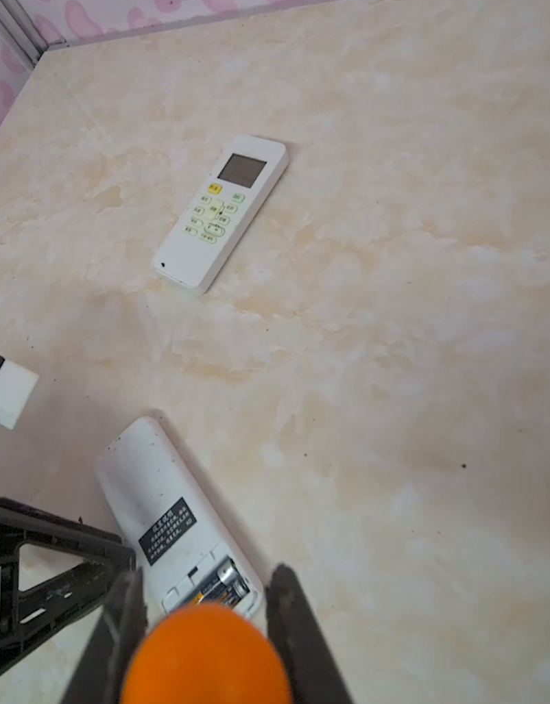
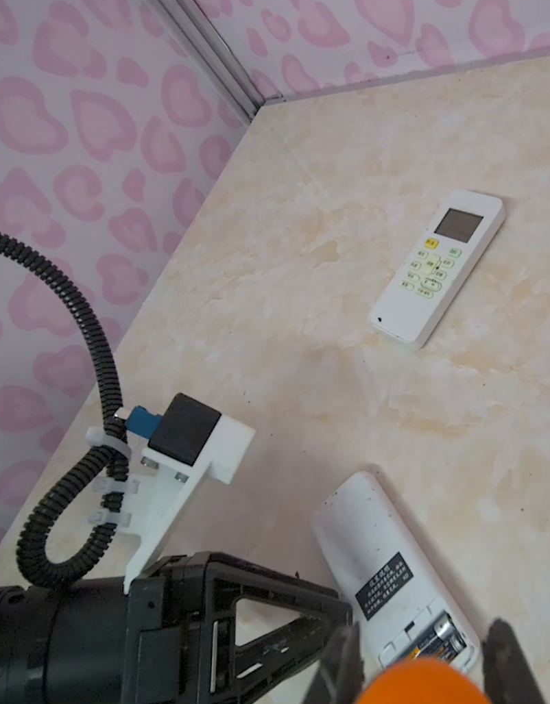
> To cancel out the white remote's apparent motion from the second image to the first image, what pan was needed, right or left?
left
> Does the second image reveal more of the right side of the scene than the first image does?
no
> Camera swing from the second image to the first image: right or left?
right
